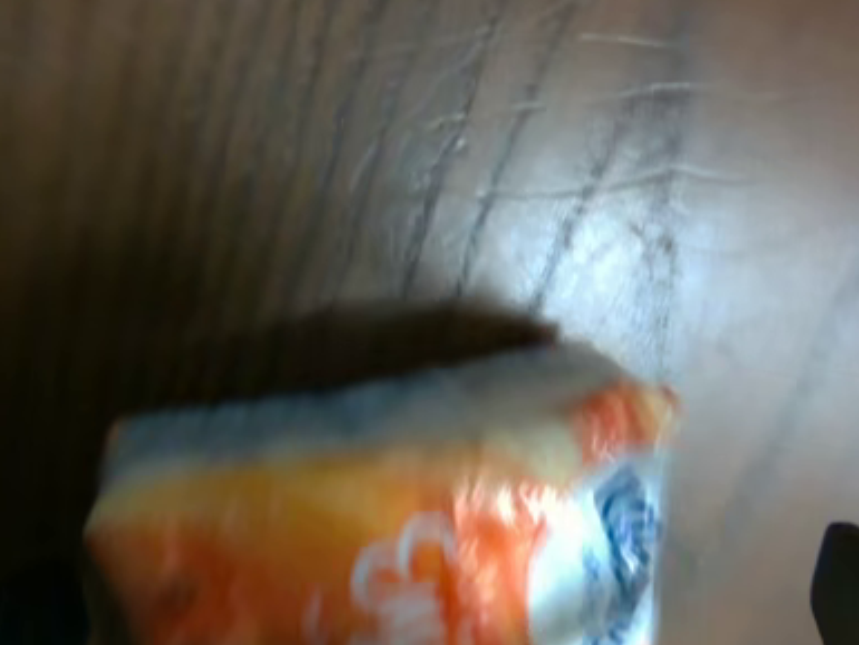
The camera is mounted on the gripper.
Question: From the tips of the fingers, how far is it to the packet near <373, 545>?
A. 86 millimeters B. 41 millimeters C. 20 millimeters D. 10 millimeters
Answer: C.

